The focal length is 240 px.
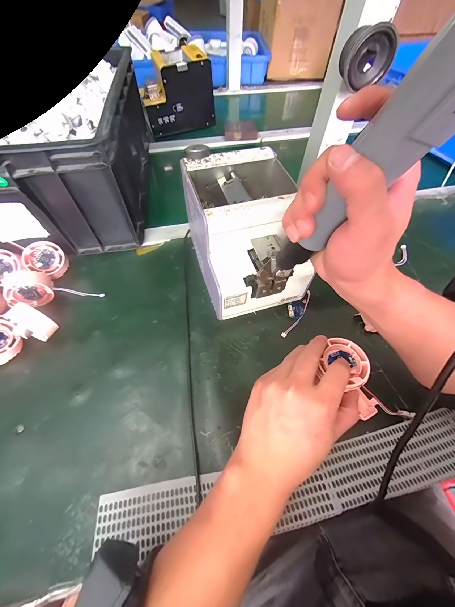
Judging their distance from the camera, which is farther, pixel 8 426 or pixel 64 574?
pixel 8 426

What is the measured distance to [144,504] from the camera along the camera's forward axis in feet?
0.76

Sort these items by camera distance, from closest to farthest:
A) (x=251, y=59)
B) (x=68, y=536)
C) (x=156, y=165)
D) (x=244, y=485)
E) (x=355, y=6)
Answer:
(x=244, y=485)
(x=68, y=536)
(x=355, y=6)
(x=156, y=165)
(x=251, y=59)

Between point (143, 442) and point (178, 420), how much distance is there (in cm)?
4.2

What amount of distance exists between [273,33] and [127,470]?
124.6 cm

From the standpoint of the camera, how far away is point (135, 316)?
352 mm

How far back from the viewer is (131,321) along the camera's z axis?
13.63 inches

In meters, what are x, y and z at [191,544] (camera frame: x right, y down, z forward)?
(-0.027, 0.181, 0.182)

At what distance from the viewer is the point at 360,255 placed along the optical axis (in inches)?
6.26

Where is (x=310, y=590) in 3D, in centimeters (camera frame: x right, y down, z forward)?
(10.9, 37.7, 31.7)

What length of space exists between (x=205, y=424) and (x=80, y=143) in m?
0.35

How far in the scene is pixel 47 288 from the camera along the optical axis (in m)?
0.34

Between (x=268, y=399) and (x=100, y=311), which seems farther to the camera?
(x=100, y=311)

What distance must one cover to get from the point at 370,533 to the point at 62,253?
62.4cm

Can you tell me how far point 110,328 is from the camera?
0.34 m

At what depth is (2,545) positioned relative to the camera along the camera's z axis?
8.57 inches

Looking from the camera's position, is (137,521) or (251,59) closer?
(137,521)

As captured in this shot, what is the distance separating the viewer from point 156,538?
21.8 cm

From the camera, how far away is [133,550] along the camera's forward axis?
0.571 feet

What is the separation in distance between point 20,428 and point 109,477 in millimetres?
120

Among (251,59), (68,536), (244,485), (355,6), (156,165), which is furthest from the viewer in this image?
(251,59)

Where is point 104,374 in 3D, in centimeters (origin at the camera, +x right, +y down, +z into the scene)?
(-15.3, 8.8, 30.1)

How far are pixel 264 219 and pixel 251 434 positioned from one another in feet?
0.70
